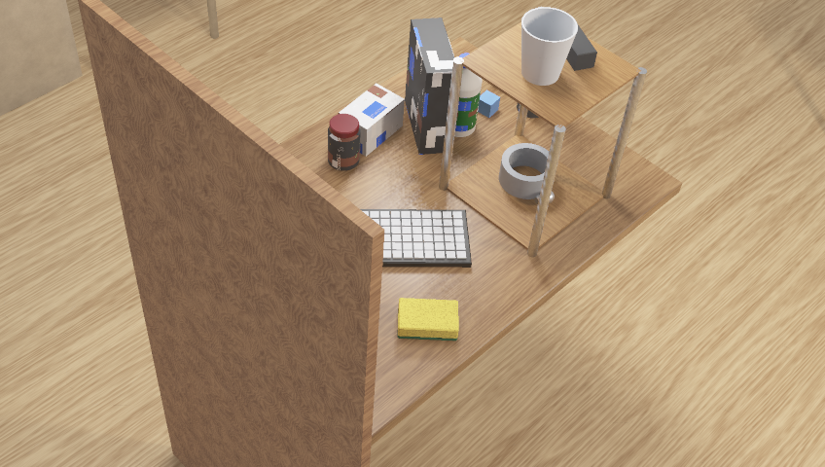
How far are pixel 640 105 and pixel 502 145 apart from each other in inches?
57.37

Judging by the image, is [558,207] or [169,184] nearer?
[169,184]

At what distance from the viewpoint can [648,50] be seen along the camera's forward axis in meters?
3.61

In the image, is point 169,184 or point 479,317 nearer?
point 169,184

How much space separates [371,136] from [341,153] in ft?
0.26

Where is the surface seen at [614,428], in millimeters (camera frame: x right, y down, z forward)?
(496, 479, 2602)

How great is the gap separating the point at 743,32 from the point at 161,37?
1999 mm

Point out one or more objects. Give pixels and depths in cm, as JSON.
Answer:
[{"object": "box", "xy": [428, 83], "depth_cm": 193.0}, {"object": "jar", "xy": [343, 142], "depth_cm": 196.0}]

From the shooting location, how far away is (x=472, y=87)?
201.8 cm

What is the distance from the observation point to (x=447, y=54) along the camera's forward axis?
195.1 cm

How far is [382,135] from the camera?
2066 millimetres

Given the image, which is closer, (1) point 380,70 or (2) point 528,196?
(2) point 528,196

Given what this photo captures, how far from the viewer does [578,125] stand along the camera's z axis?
2150 mm

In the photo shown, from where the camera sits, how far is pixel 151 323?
207.5 cm

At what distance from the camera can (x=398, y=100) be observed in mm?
2058

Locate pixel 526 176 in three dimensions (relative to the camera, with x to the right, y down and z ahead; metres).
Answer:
(0.212, -0.106, 1.969)

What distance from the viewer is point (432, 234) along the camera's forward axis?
1910 millimetres

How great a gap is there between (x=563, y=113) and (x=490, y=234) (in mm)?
317
